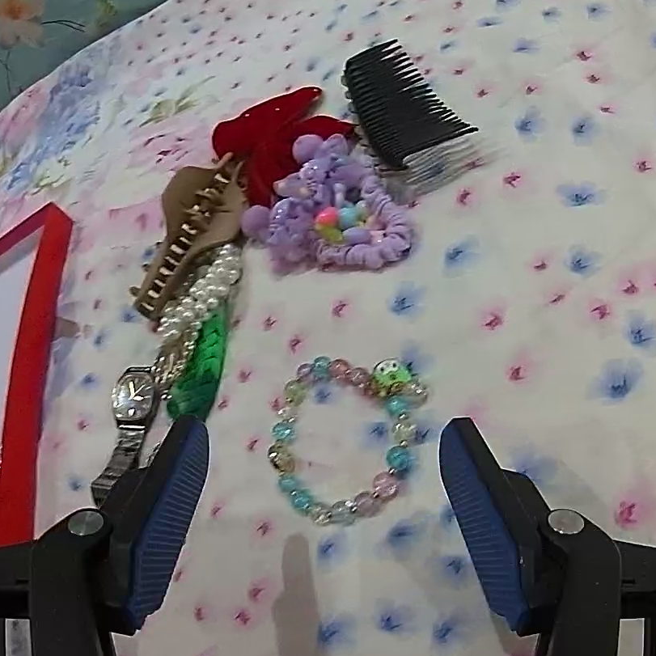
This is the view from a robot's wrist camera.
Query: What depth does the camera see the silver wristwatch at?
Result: 10.3 in
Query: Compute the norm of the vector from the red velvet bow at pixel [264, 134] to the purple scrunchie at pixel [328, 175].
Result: 4.1 in
